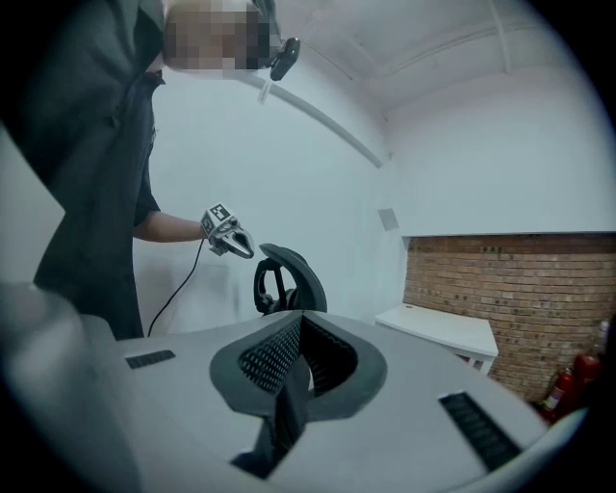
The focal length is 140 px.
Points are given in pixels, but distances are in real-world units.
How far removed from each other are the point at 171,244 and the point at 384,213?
4.816 ft

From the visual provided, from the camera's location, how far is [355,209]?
1.039 metres

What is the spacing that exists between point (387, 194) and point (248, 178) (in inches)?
48.94

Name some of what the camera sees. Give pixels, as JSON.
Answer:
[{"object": "desk", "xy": [443, 328]}, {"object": "chair", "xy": [310, 284]}]

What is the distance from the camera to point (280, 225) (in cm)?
71.3

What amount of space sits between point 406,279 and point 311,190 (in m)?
1.213

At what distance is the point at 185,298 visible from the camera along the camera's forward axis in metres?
0.466

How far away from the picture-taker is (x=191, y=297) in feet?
1.574

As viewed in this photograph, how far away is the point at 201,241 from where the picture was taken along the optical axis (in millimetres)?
512

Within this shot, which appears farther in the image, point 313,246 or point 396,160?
point 396,160

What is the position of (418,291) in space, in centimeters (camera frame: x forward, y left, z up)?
(111.5, -102.0, -45.1)

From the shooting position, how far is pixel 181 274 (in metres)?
0.464

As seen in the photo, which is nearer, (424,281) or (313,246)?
(313,246)

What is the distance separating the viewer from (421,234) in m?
1.069

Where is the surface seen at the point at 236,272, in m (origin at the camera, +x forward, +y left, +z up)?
(0.591, 0.311, -0.129)

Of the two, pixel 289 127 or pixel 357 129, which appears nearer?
pixel 289 127

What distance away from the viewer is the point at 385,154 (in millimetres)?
1257

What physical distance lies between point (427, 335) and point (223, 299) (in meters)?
1.050
